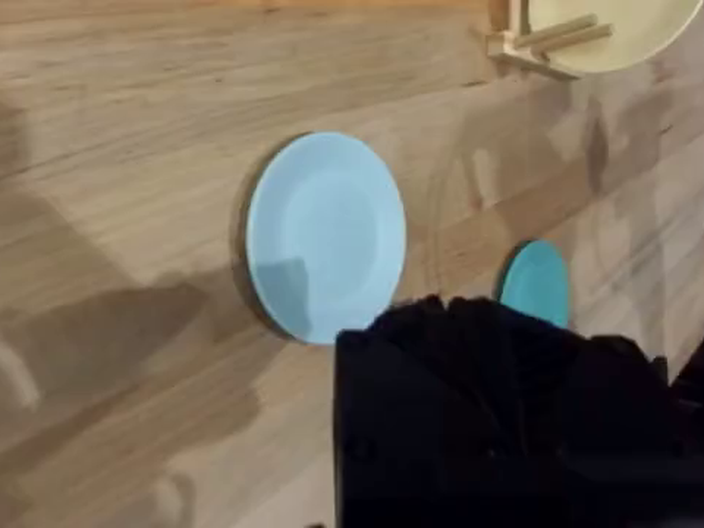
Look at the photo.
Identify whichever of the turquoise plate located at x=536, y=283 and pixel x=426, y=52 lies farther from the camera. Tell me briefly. the turquoise plate located at x=536, y=283
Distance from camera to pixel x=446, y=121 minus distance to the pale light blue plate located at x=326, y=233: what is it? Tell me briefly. Something like 7.3 cm.
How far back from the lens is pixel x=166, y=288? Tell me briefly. Depth: 23.1 cm.
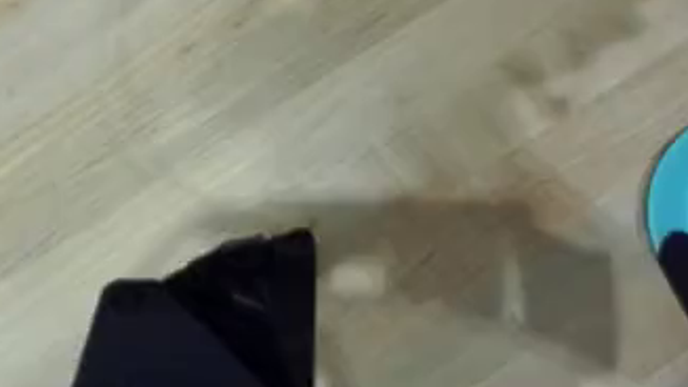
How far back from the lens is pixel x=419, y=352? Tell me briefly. Depth: 40.5 cm.
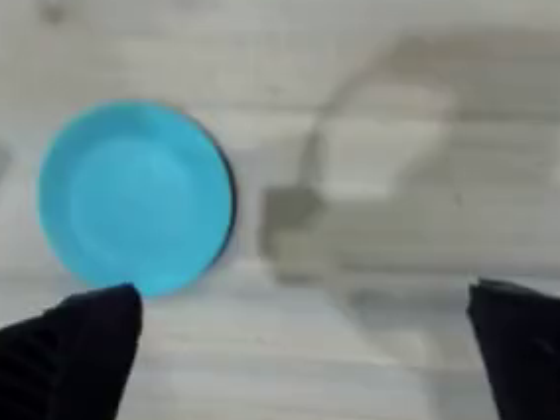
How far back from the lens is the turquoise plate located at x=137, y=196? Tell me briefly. Depth: 42.4 cm.
